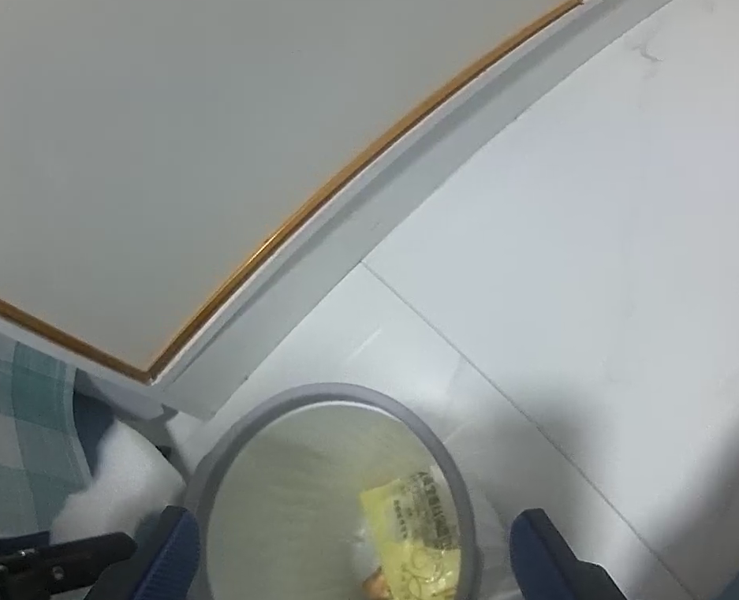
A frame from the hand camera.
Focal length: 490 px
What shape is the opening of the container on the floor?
The opening is round.

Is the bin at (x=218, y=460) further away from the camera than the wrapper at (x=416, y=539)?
nope

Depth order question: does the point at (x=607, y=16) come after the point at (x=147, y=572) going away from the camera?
yep

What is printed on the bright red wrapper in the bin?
The wrapper in the bin is yellow, not red, and it has dark printed characters too blurry to read.

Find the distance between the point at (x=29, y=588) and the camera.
Approximately 10.9 centimeters.

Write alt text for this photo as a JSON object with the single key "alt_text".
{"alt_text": "View from above of a round bin with a yellow wrapper inside, standing on a pale tiled floor beside a white surface with brown edging, with dark gripper fingers at the bottom of the frame."}

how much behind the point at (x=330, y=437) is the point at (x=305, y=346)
Approximately 26.6 centimeters.

